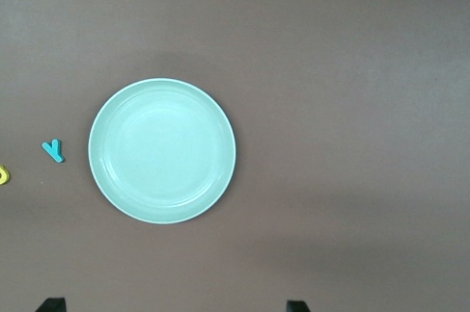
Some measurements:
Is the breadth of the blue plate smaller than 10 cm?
No
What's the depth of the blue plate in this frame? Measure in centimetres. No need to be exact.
Roughly 52 cm
